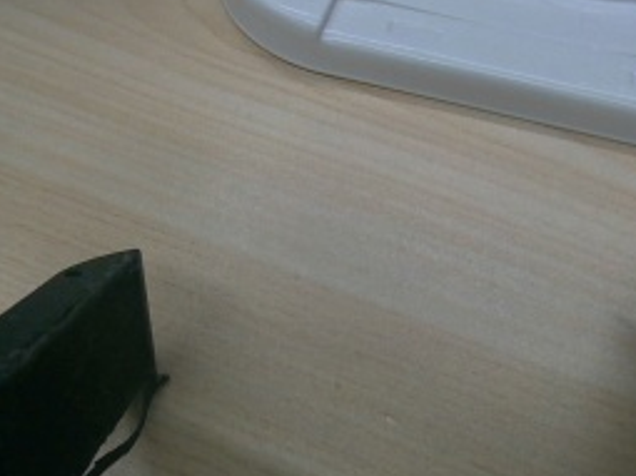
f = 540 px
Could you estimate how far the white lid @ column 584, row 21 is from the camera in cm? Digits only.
13.0
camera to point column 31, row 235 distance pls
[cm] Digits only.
11.5
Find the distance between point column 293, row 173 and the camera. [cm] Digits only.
11.7
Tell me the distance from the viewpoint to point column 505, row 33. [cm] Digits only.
12.1
